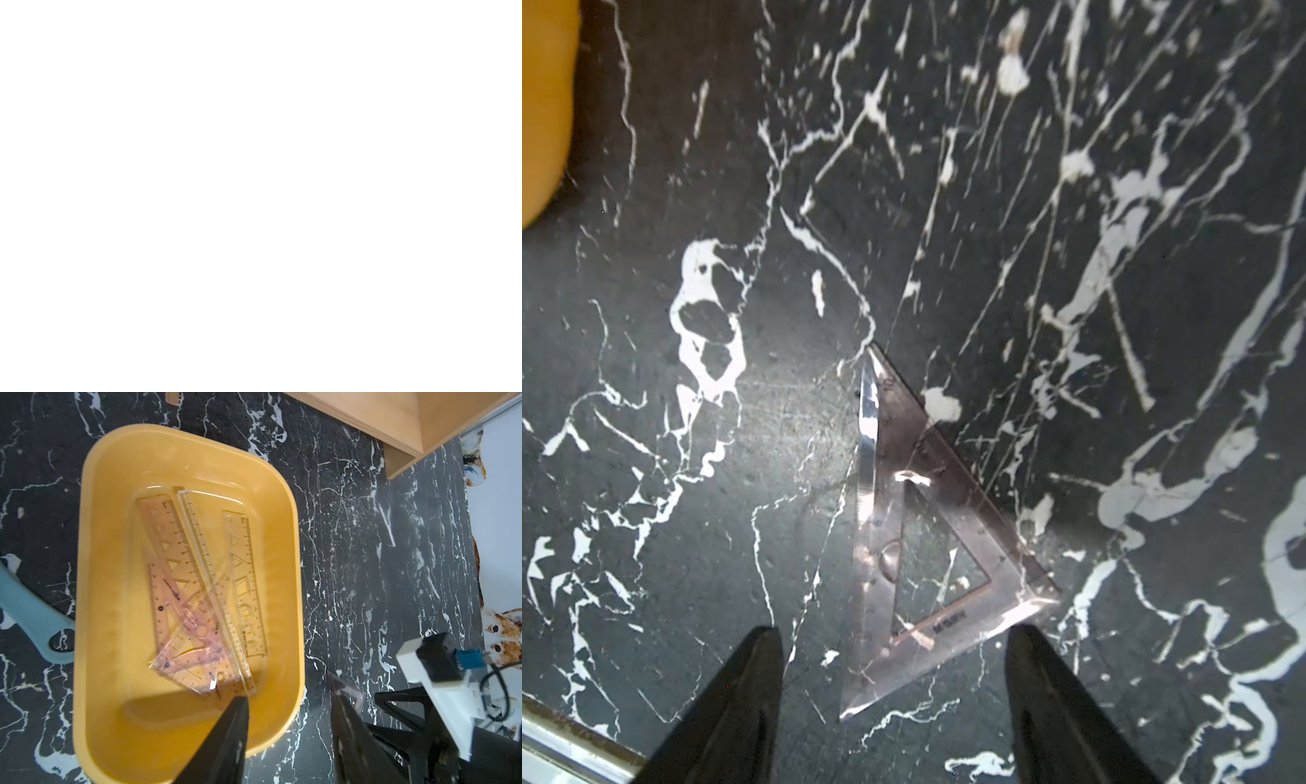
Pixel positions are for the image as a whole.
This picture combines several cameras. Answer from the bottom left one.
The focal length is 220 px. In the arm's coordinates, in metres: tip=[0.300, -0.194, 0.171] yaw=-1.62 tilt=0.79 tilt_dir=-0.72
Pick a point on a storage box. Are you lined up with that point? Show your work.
Storage box: at (98, 561)
Where the gripper would land if lowered straight down: (212, 653)
Error right in the image: about -0.089 m
Error up in the image: about 0.073 m
Image right, in the arm's axes = (cos(yaw), sin(yaw)) = (cos(-1.62), sin(-1.62)) = (-0.049, -0.999)
Image up, in the arm's axes = (-sin(yaw), cos(yaw)) = (0.999, -0.049)
Move = error right * image right + error up * image up = -0.089 * (-0.049, -0.999) + 0.073 * (0.999, -0.049) = (0.077, 0.085) m
Goal = tip + move = (0.300, -0.194) + (0.077, 0.085) = (0.377, -0.109) m
Distance to move = sqrt(0.077^2 + 0.085^2) = 0.115 m
Lined up (within 0.02 m)? 0.115 >= 0.02, so no
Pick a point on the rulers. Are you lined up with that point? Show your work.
Rulers: at (203, 555)
Where the gripper would land if lowered straight down: (212, 653)
Error right in the image: about -0.013 m
Error up in the image: about 0.095 m
Image right, in the arm's axes = (cos(yaw), sin(yaw)) = (cos(-1.62), sin(-1.62)) = (-0.049, -0.999)
Image up, in the arm's axes = (-sin(yaw), cos(yaw)) = (0.999, -0.049)
Move = error right * image right + error up * image up = -0.013 * (-0.049, -0.999) + 0.095 * (0.999, -0.049) = (0.096, 0.008) m
Goal = tip + move = (0.300, -0.194) + (0.096, 0.008) = (0.396, -0.186) m
Distance to move = sqrt(0.096^2 + 0.008^2) = 0.096 m
Lined up (within 0.02 m)? 0.096 >= 0.02, so no
